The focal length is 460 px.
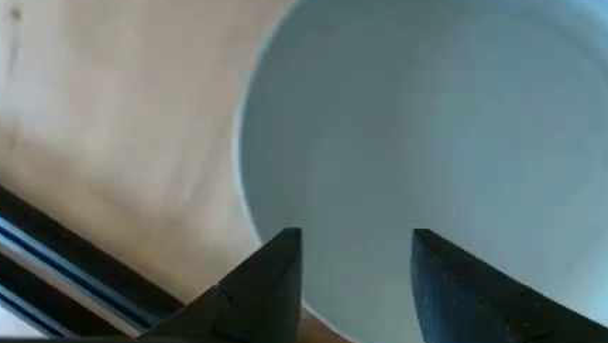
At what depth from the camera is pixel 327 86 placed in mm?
207

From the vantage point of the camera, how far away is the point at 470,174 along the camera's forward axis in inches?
8.00

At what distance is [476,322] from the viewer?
0.232 feet

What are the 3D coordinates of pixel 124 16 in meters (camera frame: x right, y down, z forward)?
(-0.091, -0.079, 0.234)

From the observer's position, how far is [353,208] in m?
0.228

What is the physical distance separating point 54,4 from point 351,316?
224 mm

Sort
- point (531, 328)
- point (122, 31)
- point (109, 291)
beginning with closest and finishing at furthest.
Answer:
point (531, 328)
point (122, 31)
point (109, 291)

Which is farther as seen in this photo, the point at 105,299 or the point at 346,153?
the point at 105,299

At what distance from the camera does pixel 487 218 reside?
8.17 inches

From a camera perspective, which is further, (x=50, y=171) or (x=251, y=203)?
(x=50, y=171)

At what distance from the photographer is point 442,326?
0.276 ft

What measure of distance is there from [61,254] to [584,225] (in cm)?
29.0

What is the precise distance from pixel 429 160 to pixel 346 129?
4.1 centimetres

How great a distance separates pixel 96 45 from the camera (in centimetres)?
24.5

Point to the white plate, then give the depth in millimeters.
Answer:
(502, 124), 192 millimeters

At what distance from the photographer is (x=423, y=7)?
18.3 cm

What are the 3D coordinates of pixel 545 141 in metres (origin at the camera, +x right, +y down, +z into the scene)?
(0.102, -0.013, 0.189)

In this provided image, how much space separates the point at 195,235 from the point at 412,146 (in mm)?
136
